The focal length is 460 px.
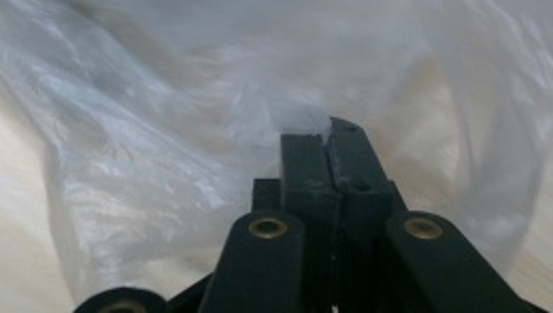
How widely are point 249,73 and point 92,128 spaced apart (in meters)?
0.045

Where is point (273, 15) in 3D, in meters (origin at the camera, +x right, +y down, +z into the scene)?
(-0.001, -0.040, 0.130)

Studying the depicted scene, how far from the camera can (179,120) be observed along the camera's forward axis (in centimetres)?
12.5

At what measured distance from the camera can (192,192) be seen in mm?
119

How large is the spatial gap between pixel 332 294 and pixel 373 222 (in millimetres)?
15

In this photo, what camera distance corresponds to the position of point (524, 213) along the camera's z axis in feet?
0.417

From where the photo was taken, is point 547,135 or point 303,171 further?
point 547,135

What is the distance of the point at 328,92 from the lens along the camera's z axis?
13.1 centimetres

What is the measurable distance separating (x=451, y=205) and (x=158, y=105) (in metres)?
0.084

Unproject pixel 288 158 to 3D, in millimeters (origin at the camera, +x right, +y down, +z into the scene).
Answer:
(2, 0, 91)

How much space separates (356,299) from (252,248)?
2.5 cm

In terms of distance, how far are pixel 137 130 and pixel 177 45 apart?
0.026 metres

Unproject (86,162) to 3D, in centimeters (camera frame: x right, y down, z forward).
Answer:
(-4.9, 0.2, 11.9)

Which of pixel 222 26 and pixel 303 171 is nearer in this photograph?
pixel 303 171

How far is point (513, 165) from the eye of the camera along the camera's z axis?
0.399ft

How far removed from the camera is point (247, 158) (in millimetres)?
123

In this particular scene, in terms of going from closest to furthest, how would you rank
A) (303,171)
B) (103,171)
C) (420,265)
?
(420,265)
(303,171)
(103,171)

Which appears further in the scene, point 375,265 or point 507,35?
point 507,35

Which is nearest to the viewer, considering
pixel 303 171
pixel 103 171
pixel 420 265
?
pixel 420 265

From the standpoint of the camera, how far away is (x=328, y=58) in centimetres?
13.1

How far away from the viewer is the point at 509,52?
0.421ft

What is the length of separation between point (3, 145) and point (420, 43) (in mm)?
122

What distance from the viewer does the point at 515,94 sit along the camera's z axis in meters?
0.126
